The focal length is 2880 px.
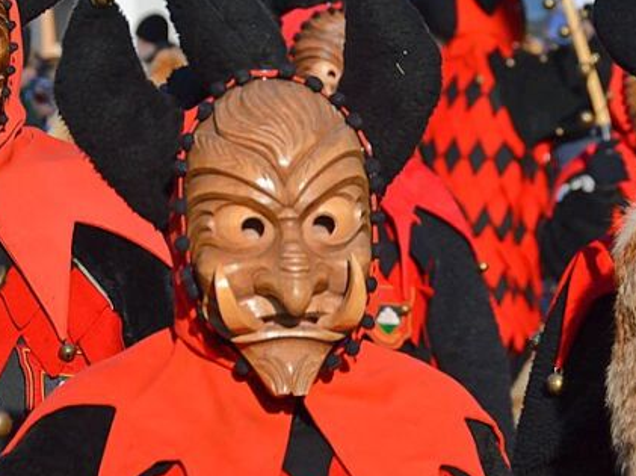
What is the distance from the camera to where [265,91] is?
3.67 metres

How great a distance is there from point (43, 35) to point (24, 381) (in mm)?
26447

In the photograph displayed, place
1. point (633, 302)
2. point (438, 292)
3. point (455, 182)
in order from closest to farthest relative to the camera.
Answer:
point (633, 302) → point (438, 292) → point (455, 182)

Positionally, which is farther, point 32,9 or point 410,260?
point 410,260

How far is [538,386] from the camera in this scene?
4.72 m

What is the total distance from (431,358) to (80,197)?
1.92 m

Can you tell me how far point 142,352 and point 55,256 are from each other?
910mm

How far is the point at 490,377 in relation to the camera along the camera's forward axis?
6.30m

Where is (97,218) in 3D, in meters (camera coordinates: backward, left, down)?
(-4.64, 0.36, -0.03)

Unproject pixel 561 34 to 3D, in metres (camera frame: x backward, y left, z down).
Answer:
(-10.09, -0.85, -0.72)

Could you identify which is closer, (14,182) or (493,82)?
(14,182)

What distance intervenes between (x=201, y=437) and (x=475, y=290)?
10.2ft

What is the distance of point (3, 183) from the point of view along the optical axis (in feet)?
15.3

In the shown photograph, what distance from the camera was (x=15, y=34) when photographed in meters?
4.78

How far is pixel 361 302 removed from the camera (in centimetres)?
354

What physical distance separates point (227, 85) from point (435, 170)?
5.98 m

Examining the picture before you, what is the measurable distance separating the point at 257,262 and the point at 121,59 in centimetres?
41

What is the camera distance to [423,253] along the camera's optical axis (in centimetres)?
663

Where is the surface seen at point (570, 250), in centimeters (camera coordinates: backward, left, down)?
(-942, -83, 4)

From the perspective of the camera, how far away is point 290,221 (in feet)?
11.6

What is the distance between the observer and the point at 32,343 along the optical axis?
4.52m

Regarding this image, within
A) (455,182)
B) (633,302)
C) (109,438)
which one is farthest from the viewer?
(455,182)
